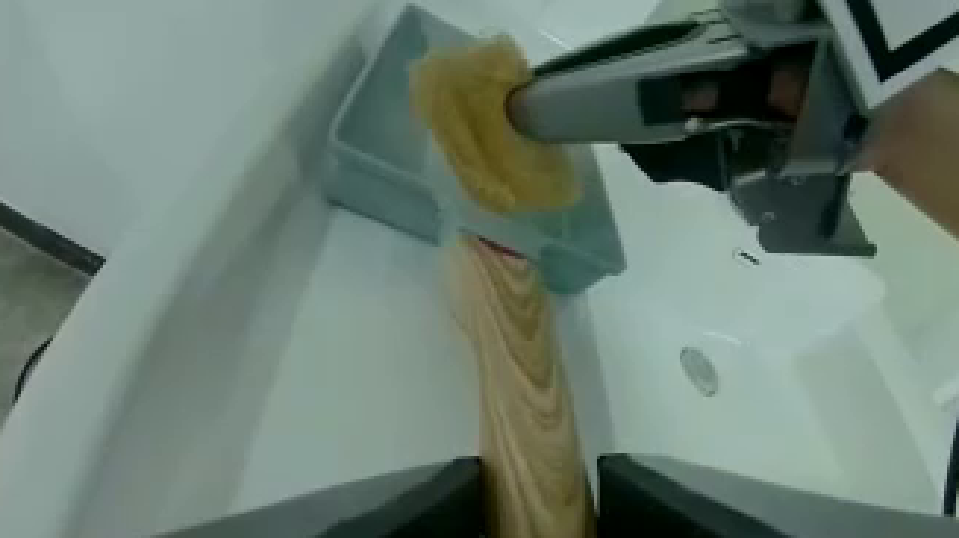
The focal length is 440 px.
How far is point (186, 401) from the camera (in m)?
0.107
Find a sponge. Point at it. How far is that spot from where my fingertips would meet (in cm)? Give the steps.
Where the fingertips would meet: at (562, 449), depth ~ 11.0 cm
Sponge: at (457, 92), depth ~ 18.6 cm
Forward = object depth - fingertip depth = 18.6 - 11.0 = 7.6 cm
Right of the fingertips ~ -4.0 cm
Down from the fingertips ~ -12.0 cm
Straight-line distance = sqrt(forward**2 + right**2 + down**2) = sqrt(7.6**2 + (-4.0)**2 + (-12.0)**2) = 14.8 cm
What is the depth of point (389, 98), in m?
0.268
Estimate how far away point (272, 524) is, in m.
0.061
